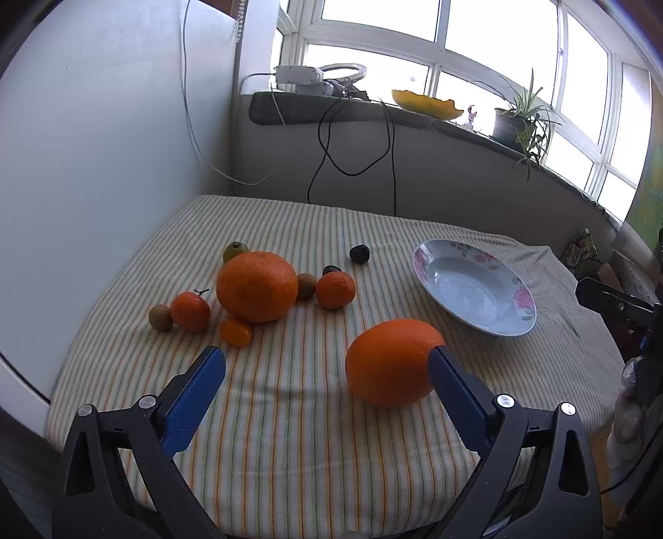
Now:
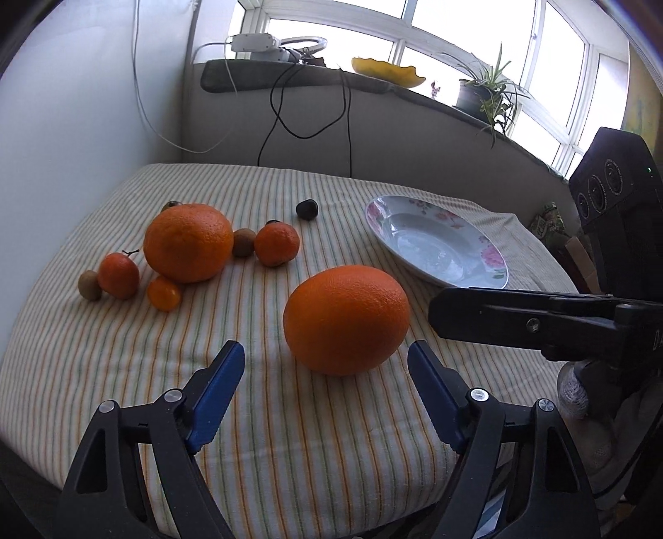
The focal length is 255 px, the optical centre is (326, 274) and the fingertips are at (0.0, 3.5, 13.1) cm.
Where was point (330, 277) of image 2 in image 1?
[384, 329]
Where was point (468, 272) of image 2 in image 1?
[501, 314]
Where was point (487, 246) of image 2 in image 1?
[520, 288]
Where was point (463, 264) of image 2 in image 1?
[497, 305]
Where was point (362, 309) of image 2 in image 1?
[408, 356]
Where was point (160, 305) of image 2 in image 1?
[233, 341]
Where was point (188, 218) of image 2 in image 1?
[261, 269]
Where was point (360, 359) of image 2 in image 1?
[404, 395]
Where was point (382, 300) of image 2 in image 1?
[425, 348]
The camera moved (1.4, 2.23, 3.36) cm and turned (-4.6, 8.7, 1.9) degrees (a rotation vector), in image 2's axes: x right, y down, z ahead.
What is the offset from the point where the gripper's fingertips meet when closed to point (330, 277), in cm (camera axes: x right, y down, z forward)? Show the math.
Match in image 1: (384, 329)
Lens distortion: too large to triangulate
Depth by eye ≈ 13.3 cm
Right of the camera = (x − centre x) × depth ÷ focal length = (330 − 326) × 13.3 ÷ 255 = 0.2 cm
Down from the camera = (y − centre y) × depth ÷ focal length = (277 − 274) × 13.3 ÷ 255 = 0.2 cm
Offset = (right, down, depth) − fingertips = (0.2, 0.2, 13.3) − (0.0, 3.5, 13.1) = (0.2, -3.3, 0.2) cm
Between the fingers? no
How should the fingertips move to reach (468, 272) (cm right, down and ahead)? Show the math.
Match in image 1: (501, 314)
Lens distortion: too large to triangulate
Depth by eye ≈ 25.4 cm
Right of the camera ≈ 15.9 cm
Down from the camera ≈ -0.2 cm
Offset = (right, down, depth) − fingertips = (15.9, -0.2, 25.4) − (0.0, 3.5, 13.1) = (15.9, -3.7, 12.3) cm
Between the fingers? no
